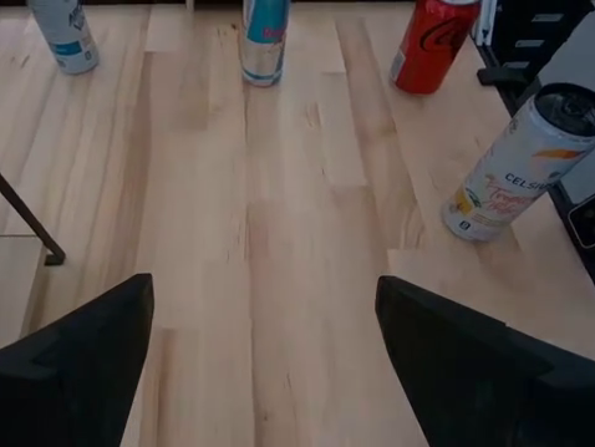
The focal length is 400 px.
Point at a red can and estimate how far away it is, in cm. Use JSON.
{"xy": [442, 20], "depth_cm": 43.8}
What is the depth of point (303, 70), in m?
0.549
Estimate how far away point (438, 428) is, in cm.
8.2
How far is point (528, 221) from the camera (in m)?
0.430
